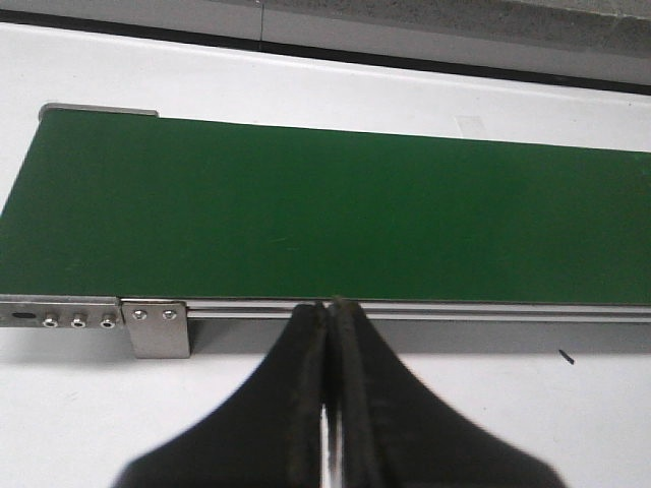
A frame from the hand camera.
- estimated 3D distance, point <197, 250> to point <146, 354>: 7.8 centimetres.
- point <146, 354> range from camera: 31.6 centimetres.
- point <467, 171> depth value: 38.0 centimetres.
